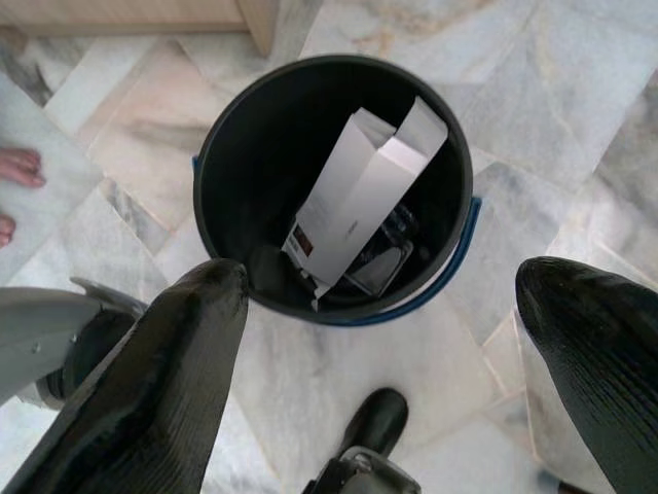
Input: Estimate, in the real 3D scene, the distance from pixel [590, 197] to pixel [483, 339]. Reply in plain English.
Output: Roughly 293 millimetres in a straight line.
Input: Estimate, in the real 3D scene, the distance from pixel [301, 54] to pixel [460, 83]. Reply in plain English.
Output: Roughly 301 millimetres in a straight line.
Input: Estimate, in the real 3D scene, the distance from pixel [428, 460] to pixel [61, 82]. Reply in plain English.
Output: Roughly 1000 millimetres in a straight line.
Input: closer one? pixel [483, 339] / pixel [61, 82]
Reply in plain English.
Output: Pixel [483, 339] is the nearer one.
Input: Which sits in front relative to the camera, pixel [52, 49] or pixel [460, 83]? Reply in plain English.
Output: Pixel [460, 83], by the look of it.
